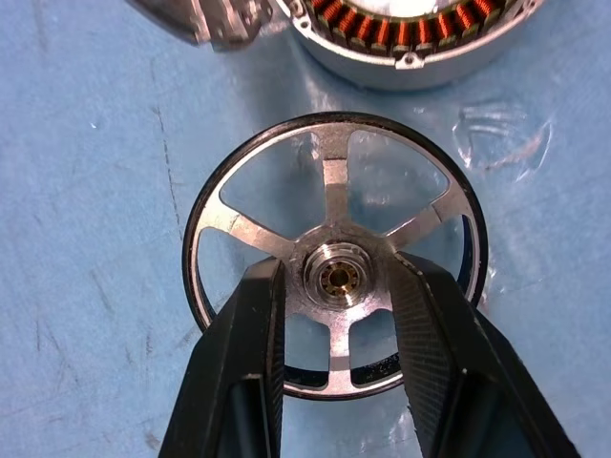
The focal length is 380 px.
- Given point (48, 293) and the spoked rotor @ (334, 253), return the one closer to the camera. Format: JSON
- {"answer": "spoked rotor @ (334, 253)"}
